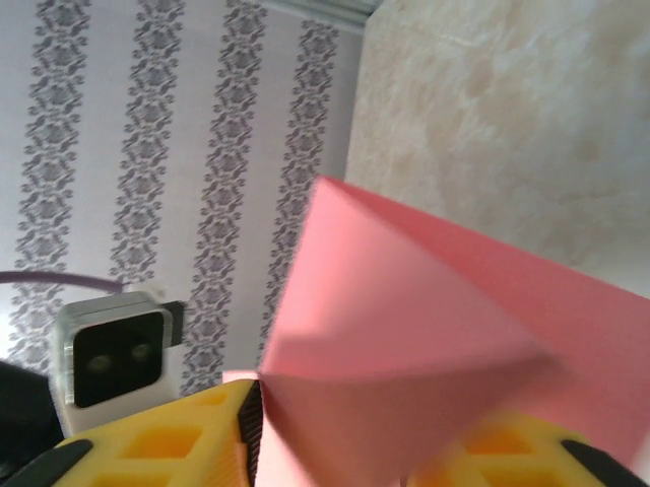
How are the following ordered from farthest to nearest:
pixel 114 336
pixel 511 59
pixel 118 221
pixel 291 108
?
1. pixel 291 108
2. pixel 118 221
3. pixel 511 59
4. pixel 114 336

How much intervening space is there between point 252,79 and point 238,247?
0.972 ft

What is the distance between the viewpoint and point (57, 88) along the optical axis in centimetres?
61.3

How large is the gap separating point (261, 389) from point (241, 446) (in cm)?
1.6

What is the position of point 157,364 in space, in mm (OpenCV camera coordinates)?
(-81, 57, 192)

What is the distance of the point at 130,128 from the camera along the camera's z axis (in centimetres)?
65.0

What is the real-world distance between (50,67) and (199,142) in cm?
24.1

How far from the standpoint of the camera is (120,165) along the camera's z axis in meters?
0.652

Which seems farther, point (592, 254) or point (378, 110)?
point (378, 110)

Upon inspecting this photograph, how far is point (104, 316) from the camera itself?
172 millimetres

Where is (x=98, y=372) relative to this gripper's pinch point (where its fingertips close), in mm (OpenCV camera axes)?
(-100, 20, 81)

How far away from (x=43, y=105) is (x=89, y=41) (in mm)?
124

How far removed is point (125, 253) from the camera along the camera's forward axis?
66.7cm

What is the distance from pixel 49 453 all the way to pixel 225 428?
2.7 cm

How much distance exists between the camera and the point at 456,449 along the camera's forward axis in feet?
0.202

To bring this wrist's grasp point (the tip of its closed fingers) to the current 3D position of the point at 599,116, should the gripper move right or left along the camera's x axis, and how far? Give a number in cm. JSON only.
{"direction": "right", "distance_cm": 17.3}

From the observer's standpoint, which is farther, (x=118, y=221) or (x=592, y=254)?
(x=118, y=221)

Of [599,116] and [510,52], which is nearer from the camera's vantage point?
[599,116]

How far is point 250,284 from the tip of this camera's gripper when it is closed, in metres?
0.657

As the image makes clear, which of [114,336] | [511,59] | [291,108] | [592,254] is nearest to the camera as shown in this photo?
[114,336]

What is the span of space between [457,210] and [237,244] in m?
0.444

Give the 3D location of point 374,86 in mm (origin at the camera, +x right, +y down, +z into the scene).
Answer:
(77, -253, 624)

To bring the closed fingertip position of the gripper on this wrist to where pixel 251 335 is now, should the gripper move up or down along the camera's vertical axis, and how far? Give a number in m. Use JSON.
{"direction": "down", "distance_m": 0.128}

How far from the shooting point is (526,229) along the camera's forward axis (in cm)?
29.7

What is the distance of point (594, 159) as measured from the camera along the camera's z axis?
0.249m

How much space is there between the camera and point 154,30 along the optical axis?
0.644 metres

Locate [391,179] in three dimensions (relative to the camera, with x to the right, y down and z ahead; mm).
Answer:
(88, -91, 528)
